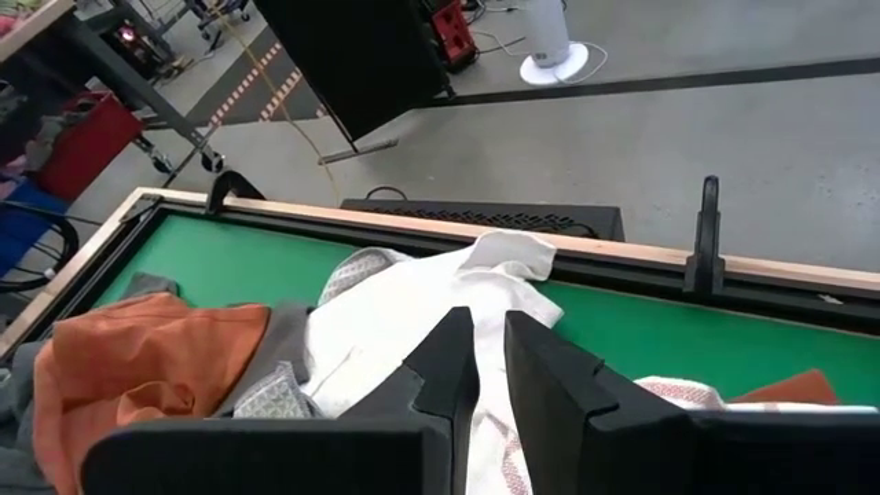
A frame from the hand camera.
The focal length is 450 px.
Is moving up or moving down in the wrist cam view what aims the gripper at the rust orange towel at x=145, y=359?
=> Down
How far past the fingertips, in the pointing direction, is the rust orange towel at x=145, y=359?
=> 217 mm
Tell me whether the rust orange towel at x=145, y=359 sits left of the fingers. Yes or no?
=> Yes
